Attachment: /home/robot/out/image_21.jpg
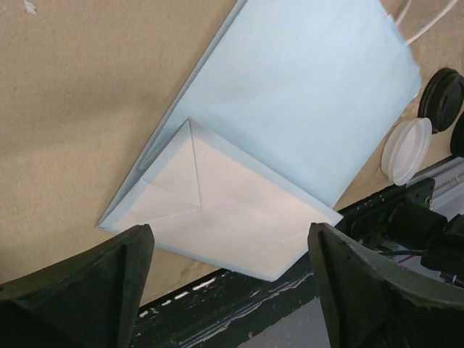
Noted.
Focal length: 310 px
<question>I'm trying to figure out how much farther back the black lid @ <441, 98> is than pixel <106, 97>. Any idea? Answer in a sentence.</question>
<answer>The black lid @ <441, 98> is 18.4 centimeters farther back.</answer>
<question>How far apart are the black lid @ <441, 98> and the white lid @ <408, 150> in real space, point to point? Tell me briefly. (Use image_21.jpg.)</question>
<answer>Somewhere around 8.3 centimeters.</answer>
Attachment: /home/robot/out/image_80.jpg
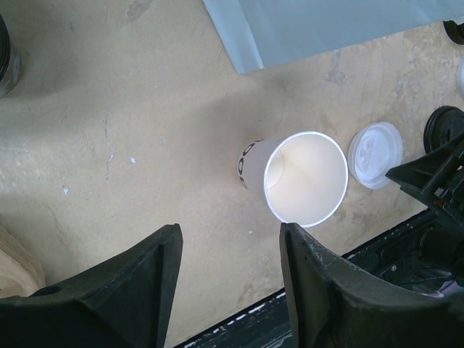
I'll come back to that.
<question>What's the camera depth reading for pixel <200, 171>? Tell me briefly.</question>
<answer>Maybe 36.2 centimeters.</answer>
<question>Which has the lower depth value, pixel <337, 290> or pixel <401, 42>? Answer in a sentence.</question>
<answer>It's pixel <337, 290>.</answer>
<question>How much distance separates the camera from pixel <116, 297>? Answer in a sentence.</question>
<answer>It's roughly 7.5 centimeters from the lens.</answer>
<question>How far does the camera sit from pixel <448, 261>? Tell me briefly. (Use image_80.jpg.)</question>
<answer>43.1 centimeters from the camera.</answer>
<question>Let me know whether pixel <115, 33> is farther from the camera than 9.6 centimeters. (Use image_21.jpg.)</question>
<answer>yes</answer>
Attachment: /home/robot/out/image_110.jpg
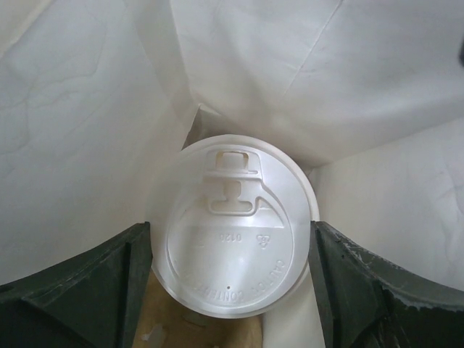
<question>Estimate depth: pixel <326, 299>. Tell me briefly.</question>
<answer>About 11.6 centimeters.</answer>
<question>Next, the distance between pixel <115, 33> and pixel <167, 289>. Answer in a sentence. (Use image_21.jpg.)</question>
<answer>The distance is about 21.0 centimeters.</answer>
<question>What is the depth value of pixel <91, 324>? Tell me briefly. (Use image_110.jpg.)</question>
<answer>Approximately 8.8 centimeters.</answer>
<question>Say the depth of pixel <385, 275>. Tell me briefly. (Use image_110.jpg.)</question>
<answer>Roughly 8.1 centimeters.</answer>
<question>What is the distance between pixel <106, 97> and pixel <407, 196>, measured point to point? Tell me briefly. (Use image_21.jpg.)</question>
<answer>About 42.4 centimeters apart.</answer>
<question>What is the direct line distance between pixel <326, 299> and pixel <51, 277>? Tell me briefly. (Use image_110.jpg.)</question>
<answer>Best guess: 9.2 centimeters.</answer>
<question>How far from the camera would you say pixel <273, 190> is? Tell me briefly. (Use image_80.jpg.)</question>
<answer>Estimated at 37.8 centimeters.</answer>
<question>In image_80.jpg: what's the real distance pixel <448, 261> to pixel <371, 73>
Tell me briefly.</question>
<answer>~29.2 centimeters</answer>
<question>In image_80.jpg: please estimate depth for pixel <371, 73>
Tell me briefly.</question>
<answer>Maybe 41.6 centimeters.</answer>
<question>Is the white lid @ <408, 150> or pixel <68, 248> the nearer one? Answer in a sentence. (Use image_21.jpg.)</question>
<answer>That's pixel <68, 248>.</answer>
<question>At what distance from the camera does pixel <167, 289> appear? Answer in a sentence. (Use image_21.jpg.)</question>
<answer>It's 28.3 centimeters away.</answer>
